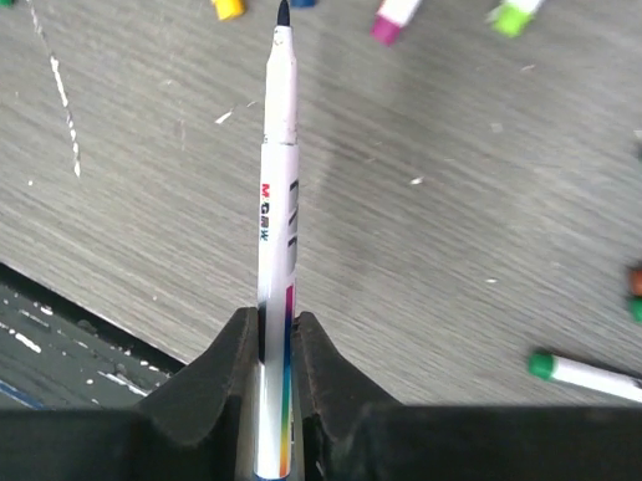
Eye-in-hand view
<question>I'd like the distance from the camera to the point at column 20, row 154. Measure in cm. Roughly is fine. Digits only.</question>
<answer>23</answer>
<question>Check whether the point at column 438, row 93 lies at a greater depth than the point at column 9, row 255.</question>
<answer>No</answer>
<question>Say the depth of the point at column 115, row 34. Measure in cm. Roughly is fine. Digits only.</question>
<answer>21</answer>
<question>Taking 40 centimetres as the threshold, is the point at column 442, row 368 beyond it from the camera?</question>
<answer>No</answer>
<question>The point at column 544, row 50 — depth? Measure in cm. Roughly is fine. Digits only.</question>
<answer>19</answer>
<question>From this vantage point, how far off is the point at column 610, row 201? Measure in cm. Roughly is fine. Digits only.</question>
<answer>20</answer>
